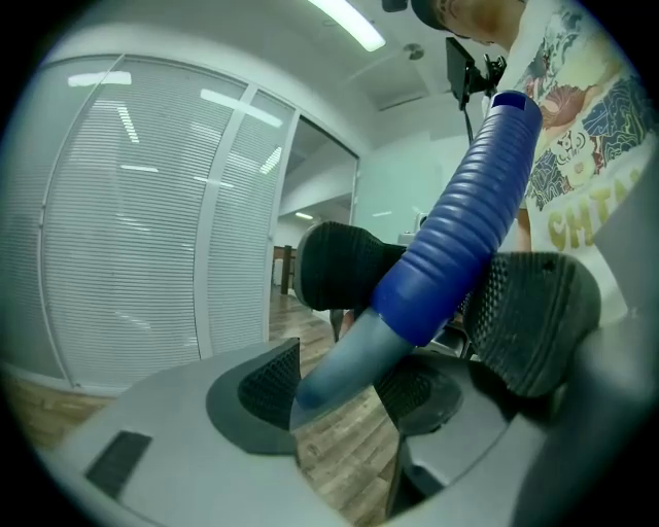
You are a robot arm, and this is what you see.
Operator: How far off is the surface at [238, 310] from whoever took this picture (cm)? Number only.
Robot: 104.3
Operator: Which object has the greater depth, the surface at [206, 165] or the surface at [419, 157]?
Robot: surface at [419, 157]
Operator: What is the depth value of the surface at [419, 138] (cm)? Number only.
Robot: 125.0
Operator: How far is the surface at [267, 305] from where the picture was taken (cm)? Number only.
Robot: 120.3
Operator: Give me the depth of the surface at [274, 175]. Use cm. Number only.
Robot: 111.9
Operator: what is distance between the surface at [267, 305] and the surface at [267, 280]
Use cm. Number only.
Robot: 21.0
